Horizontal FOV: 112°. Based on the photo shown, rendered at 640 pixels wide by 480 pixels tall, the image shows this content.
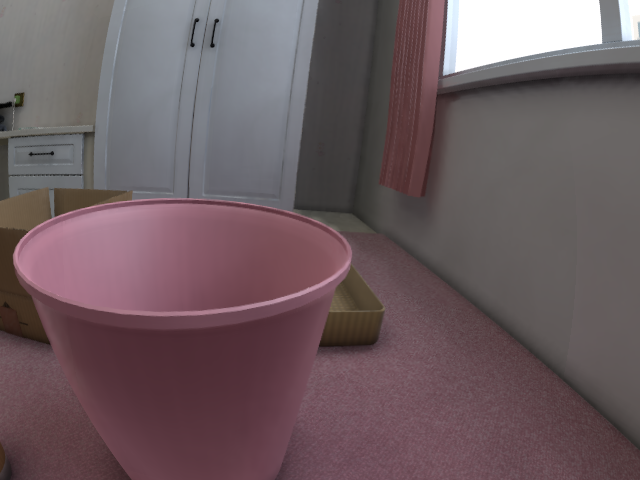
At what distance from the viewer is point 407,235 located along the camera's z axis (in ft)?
3.75

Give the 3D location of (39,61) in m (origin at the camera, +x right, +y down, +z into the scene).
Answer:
(-1.581, -1.006, 1.161)

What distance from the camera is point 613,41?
0.35 metres

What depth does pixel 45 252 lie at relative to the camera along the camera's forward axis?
187 millimetres

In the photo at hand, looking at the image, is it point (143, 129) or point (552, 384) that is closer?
point (552, 384)

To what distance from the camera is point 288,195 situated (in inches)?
49.50

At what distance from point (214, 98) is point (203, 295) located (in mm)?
983

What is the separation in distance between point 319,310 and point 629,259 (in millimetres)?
512

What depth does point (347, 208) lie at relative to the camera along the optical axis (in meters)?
1.77

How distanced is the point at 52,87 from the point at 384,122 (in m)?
1.79

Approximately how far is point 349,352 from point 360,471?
23.4cm

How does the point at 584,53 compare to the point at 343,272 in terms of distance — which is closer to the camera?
the point at 343,272

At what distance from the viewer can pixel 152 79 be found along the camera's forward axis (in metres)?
1.02

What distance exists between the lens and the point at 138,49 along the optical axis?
3.175ft

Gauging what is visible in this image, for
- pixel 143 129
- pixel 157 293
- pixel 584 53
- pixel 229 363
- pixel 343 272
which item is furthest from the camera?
pixel 143 129

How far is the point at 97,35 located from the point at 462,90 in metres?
1.77

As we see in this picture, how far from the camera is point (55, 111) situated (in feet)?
4.21

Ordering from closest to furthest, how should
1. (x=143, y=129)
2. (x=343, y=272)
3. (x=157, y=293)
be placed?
(x=343, y=272)
(x=157, y=293)
(x=143, y=129)

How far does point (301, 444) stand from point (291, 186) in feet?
3.38

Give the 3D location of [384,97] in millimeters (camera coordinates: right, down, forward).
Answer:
(296, -654, 1386)

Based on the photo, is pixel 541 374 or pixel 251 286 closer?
pixel 251 286

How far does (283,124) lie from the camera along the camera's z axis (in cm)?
117.5

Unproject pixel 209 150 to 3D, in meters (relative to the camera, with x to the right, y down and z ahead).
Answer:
(-0.415, -0.336, 1.150)
